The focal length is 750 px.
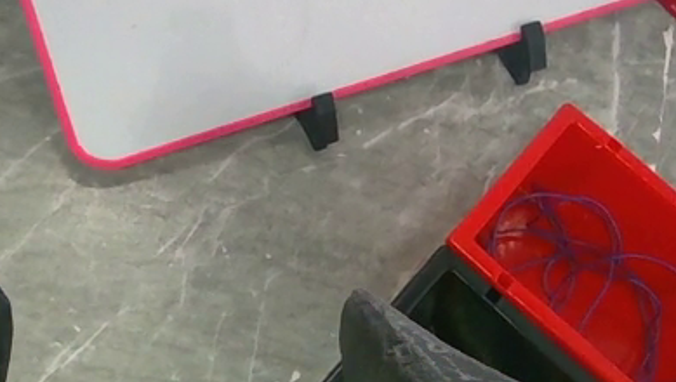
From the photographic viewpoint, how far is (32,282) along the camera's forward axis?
40.4 centimetres

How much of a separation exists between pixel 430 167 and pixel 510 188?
9.5 centimetres

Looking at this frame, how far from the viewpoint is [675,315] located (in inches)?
19.41

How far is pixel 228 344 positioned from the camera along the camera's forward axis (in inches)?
16.67

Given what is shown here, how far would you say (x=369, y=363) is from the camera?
12.6 centimetres

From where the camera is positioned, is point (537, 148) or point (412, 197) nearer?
point (537, 148)

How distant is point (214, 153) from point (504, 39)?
7.91 inches

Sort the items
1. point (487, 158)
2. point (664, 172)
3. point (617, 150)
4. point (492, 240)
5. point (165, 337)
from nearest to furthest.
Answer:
1. point (165, 337)
2. point (617, 150)
3. point (492, 240)
4. point (487, 158)
5. point (664, 172)

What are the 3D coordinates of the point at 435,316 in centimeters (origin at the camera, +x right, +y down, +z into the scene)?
(5.3, 7.1, 43.8)

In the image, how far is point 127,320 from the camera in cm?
41.2

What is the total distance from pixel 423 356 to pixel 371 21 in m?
0.379

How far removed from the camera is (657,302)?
1.622 ft

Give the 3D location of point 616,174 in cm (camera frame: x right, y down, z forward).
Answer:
(15.3, -0.9, 45.4)

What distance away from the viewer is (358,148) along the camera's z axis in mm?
493

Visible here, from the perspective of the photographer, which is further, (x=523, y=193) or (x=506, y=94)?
(x=506, y=94)

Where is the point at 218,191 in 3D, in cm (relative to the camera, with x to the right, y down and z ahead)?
(-7.4, 0.1, 45.5)

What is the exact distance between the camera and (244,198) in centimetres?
45.8

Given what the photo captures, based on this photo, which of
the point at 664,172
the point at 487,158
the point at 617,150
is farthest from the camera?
the point at 664,172

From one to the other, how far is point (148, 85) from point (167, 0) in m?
0.049

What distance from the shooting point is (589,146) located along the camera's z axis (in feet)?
1.475

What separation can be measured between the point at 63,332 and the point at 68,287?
0.026 meters

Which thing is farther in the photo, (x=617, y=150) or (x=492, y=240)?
(x=492, y=240)

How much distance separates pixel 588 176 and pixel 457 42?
113 millimetres
